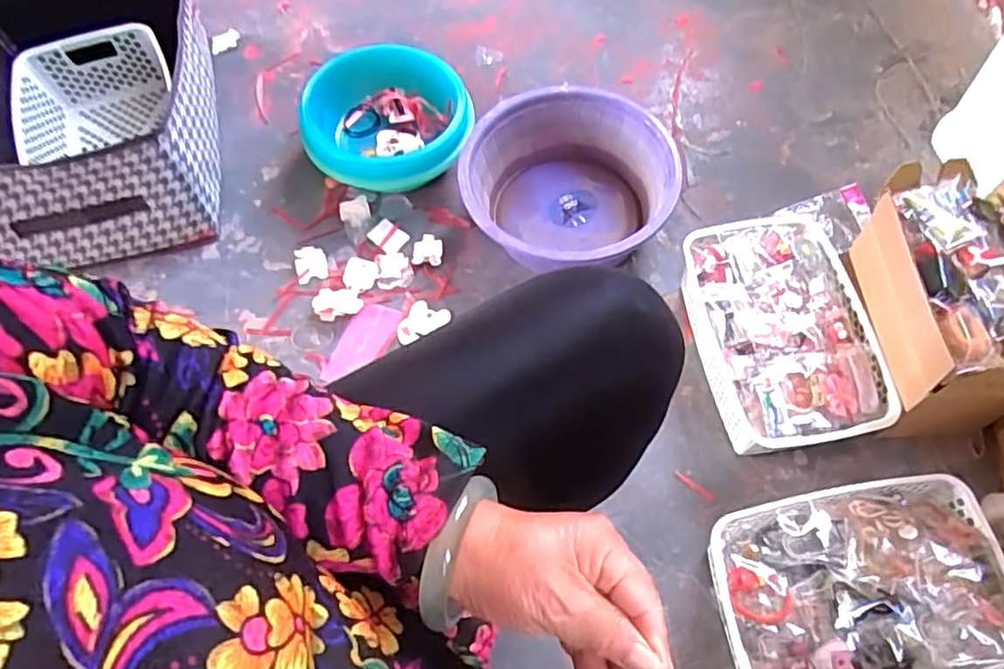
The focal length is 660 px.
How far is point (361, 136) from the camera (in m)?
0.900
